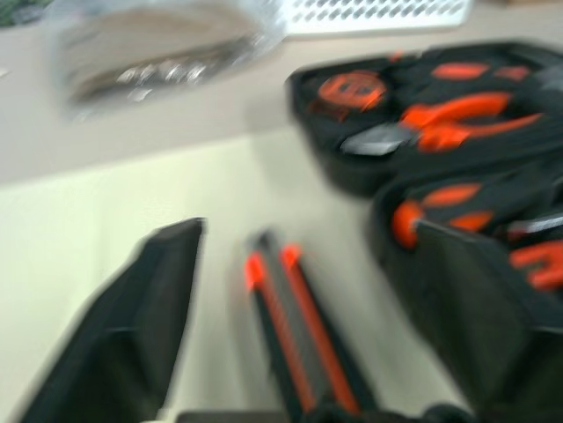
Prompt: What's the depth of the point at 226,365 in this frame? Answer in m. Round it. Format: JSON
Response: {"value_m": 0.14}

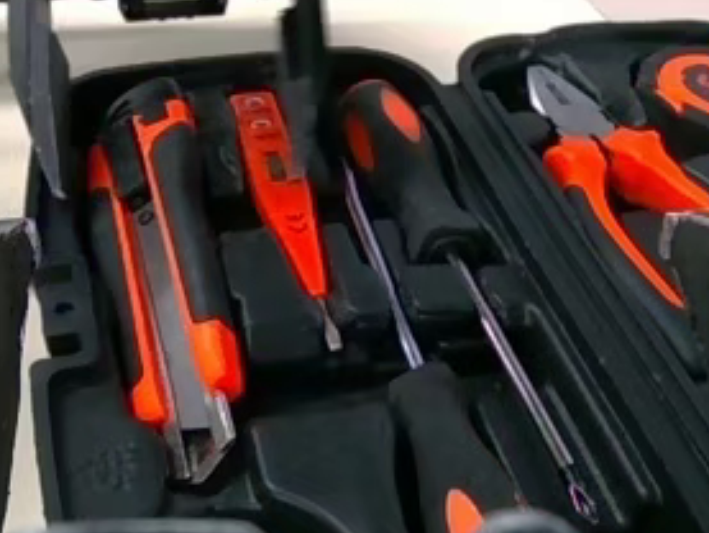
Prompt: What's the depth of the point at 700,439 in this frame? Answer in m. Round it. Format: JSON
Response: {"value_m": 0.24}

